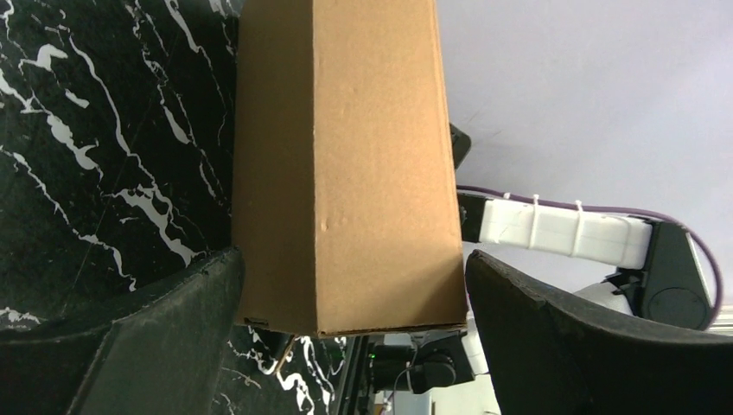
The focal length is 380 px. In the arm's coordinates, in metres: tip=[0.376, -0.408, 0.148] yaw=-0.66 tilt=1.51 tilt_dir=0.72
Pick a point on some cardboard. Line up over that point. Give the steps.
Cardboard: pixel (347, 229)
Where the gripper would land: (353, 255)
Gap right in the picture ≈ -0.014 m
Gap up in the picture ≈ 0.004 m
Picture right, in the arm's axes = (cos(yaw), sin(yaw)) = (cos(-0.66), sin(-0.66)) = (0.790, -0.613)
Picture up, in the arm's axes = (-sin(yaw), cos(yaw)) = (0.613, 0.790)
Move = gap right × picture right + gap up × picture up = -0.014 × (0.790, -0.613) + 0.004 × (0.613, 0.790) = (-0.009, 0.012) m
Goal = tip + move = (0.376, -0.408) + (-0.009, 0.012) = (0.367, -0.396) m
Length of the move = √((-0.009)² + 0.012²) = 0.015 m
Already lined up (within 0.02 m)? 0.015 < 0.02, so yes
